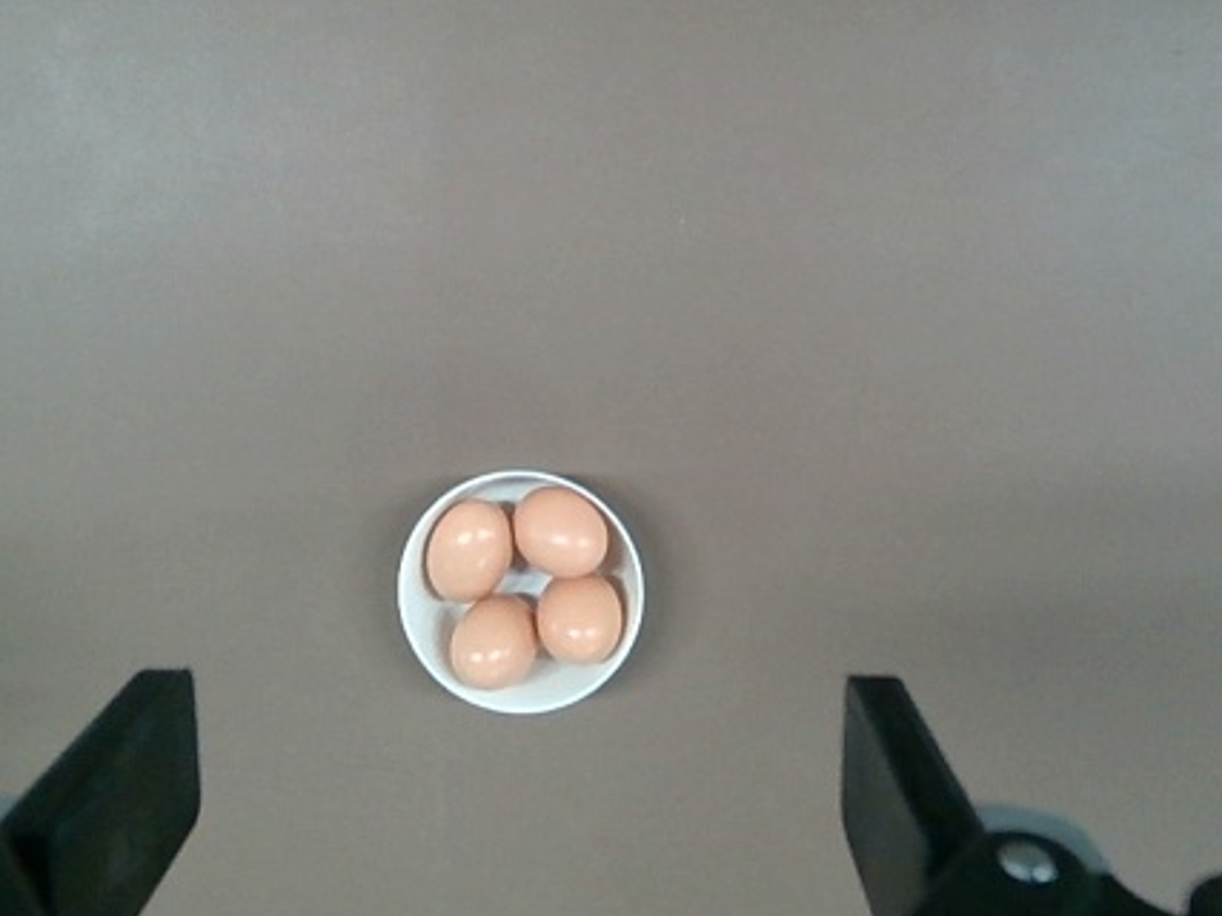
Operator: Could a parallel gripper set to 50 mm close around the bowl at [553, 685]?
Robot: no
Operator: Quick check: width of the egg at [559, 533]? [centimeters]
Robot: 4.2
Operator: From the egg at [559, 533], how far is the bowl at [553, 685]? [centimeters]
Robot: 7.9
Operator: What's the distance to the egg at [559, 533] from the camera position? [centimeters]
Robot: 52.3
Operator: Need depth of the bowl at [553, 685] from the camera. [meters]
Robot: 0.538
